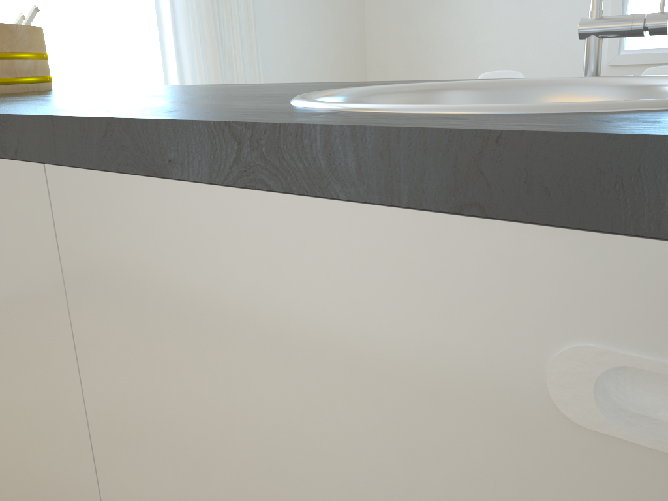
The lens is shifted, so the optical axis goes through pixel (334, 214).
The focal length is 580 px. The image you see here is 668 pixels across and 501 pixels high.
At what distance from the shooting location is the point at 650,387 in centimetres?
25

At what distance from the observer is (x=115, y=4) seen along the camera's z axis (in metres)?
3.04

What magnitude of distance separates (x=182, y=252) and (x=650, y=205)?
0.29 metres

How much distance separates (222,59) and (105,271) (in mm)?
3128

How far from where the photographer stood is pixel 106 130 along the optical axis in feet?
1.39

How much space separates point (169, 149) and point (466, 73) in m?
4.26

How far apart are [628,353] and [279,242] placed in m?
0.19

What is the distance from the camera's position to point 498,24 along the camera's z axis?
4148 mm

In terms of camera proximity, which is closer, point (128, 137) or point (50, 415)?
point (128, 137)

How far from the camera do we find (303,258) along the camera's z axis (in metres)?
0.34

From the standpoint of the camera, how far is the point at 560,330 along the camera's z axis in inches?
10.1

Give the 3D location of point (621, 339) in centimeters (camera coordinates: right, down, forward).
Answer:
(12, 5, 24)

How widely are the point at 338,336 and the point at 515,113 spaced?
0.16 m

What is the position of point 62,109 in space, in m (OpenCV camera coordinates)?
(-0.25, -0.10, 0.53)

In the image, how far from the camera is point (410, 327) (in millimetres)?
304

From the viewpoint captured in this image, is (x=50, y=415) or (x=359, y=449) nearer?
(x=359, y=449)

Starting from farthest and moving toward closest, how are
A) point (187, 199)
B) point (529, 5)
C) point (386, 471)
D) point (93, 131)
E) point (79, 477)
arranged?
point (529, 5) > point (79, 477) > point (93, 131) > point (187, 199) > point (386, 471)

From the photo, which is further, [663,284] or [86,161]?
[86,161]

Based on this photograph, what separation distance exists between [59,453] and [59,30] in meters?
2.70

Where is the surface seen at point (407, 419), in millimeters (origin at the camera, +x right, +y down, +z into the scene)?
(41, 114, 320)

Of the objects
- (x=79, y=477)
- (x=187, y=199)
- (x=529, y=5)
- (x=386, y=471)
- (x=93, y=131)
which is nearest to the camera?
(x=386, y=471)

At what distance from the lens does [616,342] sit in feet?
0.80

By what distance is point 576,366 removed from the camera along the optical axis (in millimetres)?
253
